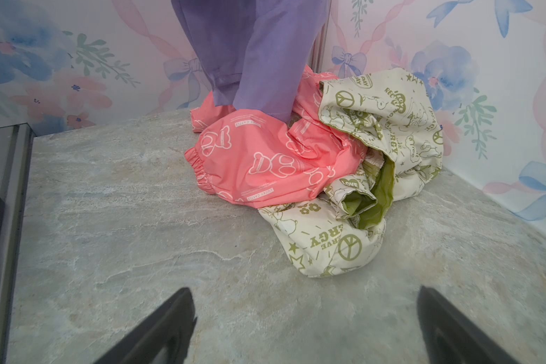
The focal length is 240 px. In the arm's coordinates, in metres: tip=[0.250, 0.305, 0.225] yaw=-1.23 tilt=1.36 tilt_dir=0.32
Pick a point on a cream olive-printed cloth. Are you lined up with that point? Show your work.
Cream olive-printed cloth: at (330, 231)
Going straight down, the gripper lands: below the picture
Gap right in the picture ≈ 0.050 m
Gap up in the picture ≈ 0.137 m
Picture right, in the arm's axes = (cos(yaw), sin(yaw)) = (cos(-1.23), sin(-1.23)) = (0.334, -0.942)
Picture up, in the arm's axes = (-sin(yaw), cos(yaw)) = (0.942, 0.334)
Move = gap right × picture right + gap up × picture up = 0.050 × (0.334, -0.942) + 0.137 × (0.942, 0.334) = (0.146, -0.001) m
Goal = tip + move = (0.250, 0.305) + (0.146, -0.001) = (0.396, 0.304) m
Distance to move = √(0.146² + (-0.001)²) = 0.146 m
Lined up (within 0.02 m)? 0.146 ≥ 0.02, so no
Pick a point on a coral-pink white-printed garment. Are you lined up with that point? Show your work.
Coral-pink white-printed garment: at (262, 163)
Going straight down, the gripper lands: below the picture
Gap right in the picture ≈ -0.044 m
Gap up in the picture ≈ 0.213 m
Picture right, in the arm's axes = (cos(yaw), sin(yaw)) = (cos(-1.23), sin(-1.23)) = (0.334, -0.942)
Picture up, in the arm's axes = (-sin(yaw), cos(yaw)) = (0.942, 0.334)
Move = gap right × picture right + gap up × picture up = -0.044 × (0.334, -0.942) + 0.213 × (0.942, 0.334) = (0.186, 0.113) m
Goal = tip + move = (0.250, 0.305) + (0.186, 0.113) = (0.436, 0.418) m
Distance to move = √(0.186² + 0.113²) = 0.218 m
Lined up (within 0.02 m)? 0.218 ≥ 0.02, so no
